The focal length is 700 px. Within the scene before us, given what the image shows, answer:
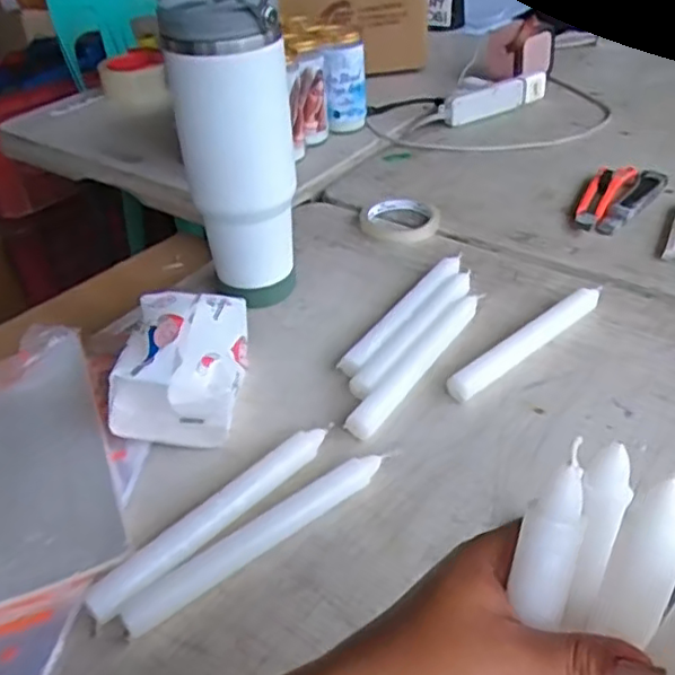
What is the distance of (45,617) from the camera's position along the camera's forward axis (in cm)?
42.0

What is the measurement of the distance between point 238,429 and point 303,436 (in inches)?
2.12

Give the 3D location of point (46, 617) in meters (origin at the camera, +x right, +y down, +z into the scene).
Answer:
(-0.176, 0.169, 0.420)

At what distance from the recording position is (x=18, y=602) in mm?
423

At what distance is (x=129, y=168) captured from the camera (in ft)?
3.241

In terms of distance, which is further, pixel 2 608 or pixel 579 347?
pixel 579 347

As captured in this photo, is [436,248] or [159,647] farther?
[436,248]

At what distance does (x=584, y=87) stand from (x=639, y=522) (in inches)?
41.12

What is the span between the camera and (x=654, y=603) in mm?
244

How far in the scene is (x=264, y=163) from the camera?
622mm

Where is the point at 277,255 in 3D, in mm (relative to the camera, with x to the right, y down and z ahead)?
(-59, -80, 678)

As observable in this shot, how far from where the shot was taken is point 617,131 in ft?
3.234

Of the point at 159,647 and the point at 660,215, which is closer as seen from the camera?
the point at 159,647

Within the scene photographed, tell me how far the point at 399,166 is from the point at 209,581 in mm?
671

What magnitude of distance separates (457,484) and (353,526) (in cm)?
8.0

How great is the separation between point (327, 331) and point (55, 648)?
353mm

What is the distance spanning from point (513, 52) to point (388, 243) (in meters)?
0.522

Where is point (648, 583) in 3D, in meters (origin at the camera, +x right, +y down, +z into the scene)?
(0.109, 0.086, 0.243)

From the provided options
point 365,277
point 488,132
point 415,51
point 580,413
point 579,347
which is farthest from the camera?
point 415,51

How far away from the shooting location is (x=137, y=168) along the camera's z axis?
3.221 ft

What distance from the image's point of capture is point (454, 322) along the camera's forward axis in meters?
0.640

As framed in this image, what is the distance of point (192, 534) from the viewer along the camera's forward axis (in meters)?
0.455

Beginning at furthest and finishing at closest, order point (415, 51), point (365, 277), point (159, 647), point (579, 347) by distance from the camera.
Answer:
1. point (415, 51)
2. point (365, 277)
3. point (579, 347)
4. point (159, 647)
